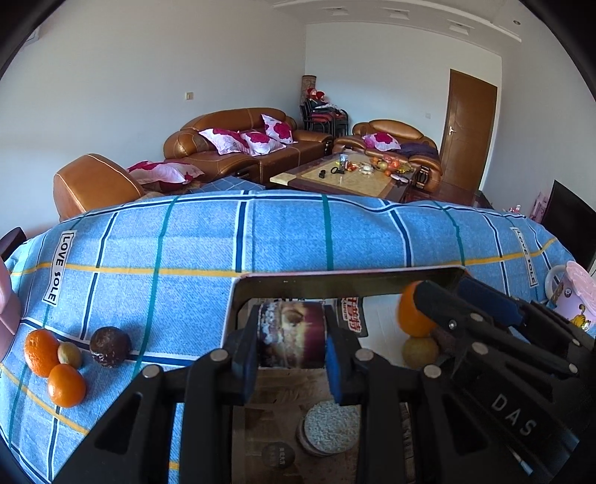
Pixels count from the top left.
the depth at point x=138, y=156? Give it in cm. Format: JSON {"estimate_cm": 169.3}
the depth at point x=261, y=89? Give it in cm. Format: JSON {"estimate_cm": 264.6}
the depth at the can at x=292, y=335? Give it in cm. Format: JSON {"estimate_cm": 9.1}
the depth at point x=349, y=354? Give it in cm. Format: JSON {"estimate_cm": 7.8}
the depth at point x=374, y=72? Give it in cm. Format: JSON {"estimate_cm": 275.2}
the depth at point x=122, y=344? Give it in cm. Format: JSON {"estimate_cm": 12.9}
